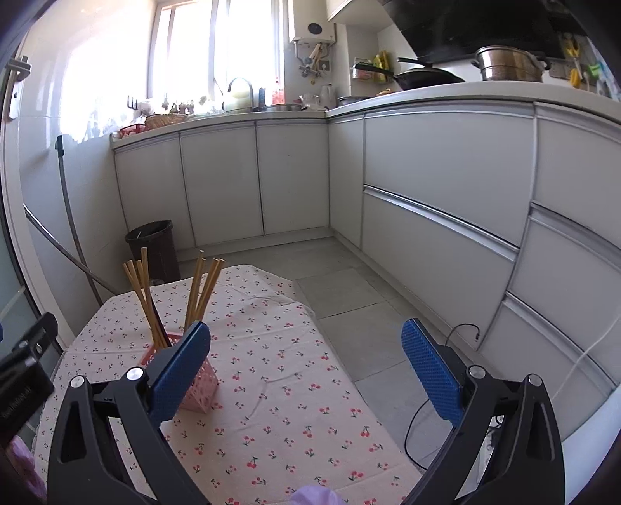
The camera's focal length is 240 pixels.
Measured from the camera, the point at (313, 335) is 0.43 metres away.
The z-distance from the camera to the point at (332, 132) is 1.16 metres.
For the point at (344, 129) versus the point at (216, 345), the deeper object is the point at (344, 129).
The point at (132, 353) and the point at (392, 244) are 0.90 metres apart.
Of the two, the point at (392, 244) and the point at (274, 159), the farther is the point at (274, 159).
